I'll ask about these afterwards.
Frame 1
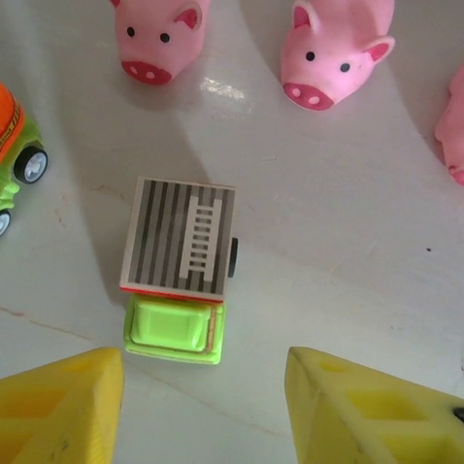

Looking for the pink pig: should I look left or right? right
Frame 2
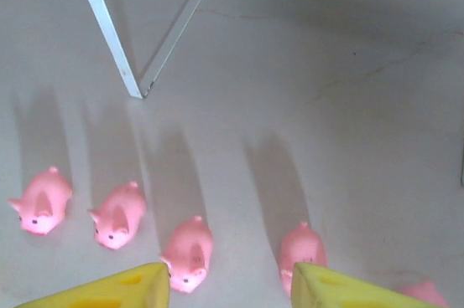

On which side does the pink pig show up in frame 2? left
